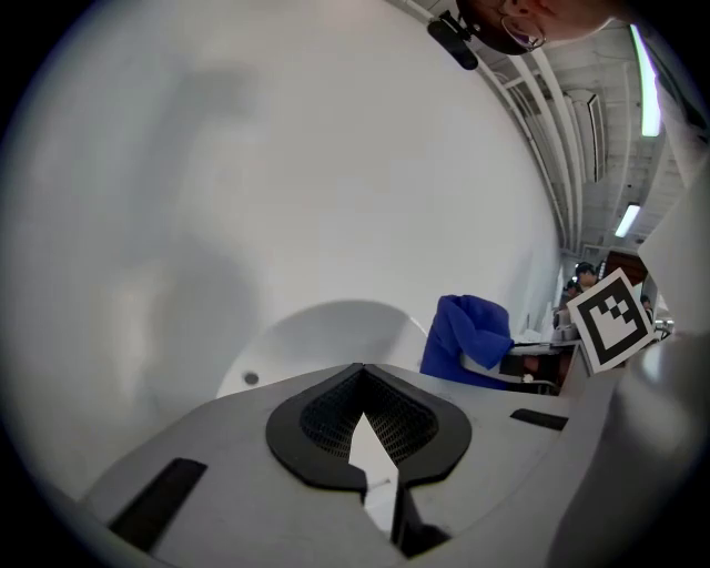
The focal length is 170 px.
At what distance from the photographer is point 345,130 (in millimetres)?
355

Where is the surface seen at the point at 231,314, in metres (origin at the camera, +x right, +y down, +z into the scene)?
(-0.307, 0.078, 0.341)

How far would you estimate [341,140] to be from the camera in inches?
14.07

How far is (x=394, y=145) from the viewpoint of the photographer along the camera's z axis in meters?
0.404

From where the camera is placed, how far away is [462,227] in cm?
53.5

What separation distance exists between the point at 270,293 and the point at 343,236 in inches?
8.76

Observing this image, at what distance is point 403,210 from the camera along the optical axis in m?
0.442

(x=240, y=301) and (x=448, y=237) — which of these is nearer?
(x=240, y=301)

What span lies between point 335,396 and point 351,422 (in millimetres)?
33

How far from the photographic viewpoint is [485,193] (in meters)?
0.557

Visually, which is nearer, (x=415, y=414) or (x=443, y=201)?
(x=415, y=414)

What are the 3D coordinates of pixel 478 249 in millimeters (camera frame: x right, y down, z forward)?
(479, -132, 583)

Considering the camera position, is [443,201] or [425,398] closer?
[425,398]

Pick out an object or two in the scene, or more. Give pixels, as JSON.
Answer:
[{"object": "lid", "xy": [332, 330]}]

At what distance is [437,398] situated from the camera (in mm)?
63

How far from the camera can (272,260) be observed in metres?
0.358

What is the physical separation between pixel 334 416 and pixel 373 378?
0.031 m

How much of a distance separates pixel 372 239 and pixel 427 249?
0.191 m
